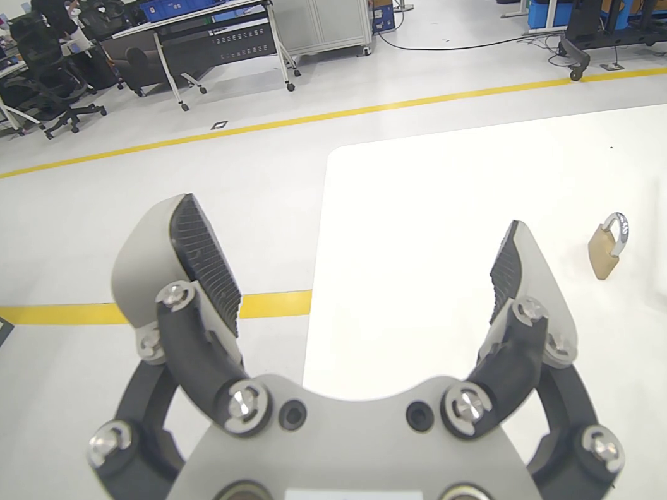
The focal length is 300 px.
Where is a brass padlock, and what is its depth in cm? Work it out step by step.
Position in the image: (602, 247)
Edges: (591, 238), (621, 251)
Size in the image = sqrt((621 - 591)**2 + (251 - 238)**2) = 33 px
Physical size ~ 3.1 cm
Distance from the camera = focal length * physical size / size in the image = 300 * 3.1 / 33 = 28.2 cm
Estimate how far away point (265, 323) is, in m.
1.060
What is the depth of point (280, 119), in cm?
218.5
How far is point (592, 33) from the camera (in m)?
1.860
